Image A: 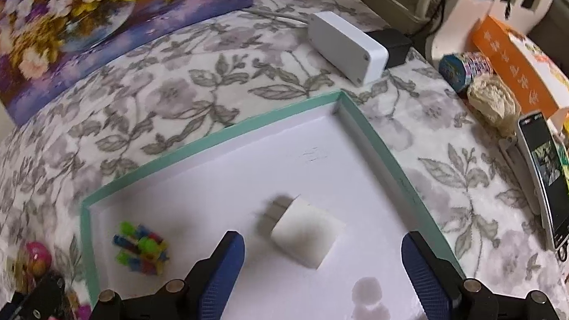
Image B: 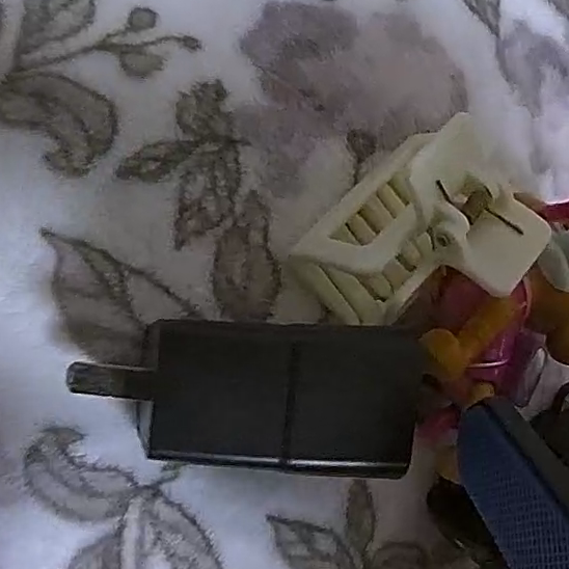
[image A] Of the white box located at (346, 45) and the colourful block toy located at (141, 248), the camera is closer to the colourful block toy.
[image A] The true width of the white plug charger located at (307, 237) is 4cm.
